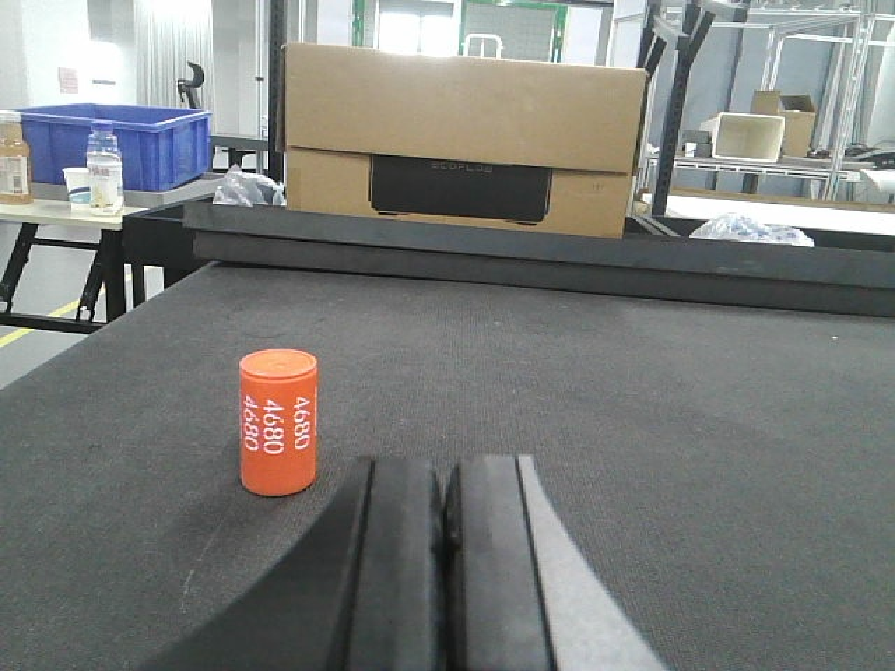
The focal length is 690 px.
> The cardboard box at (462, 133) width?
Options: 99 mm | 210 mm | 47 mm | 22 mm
210 mm
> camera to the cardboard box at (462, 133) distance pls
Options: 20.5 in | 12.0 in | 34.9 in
34.9 in
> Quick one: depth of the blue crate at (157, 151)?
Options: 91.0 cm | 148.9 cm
148.9 cm
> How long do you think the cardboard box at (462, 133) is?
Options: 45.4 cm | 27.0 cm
45.4 cm
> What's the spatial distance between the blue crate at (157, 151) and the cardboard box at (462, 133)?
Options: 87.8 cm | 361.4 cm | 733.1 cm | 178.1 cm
87.8 cm
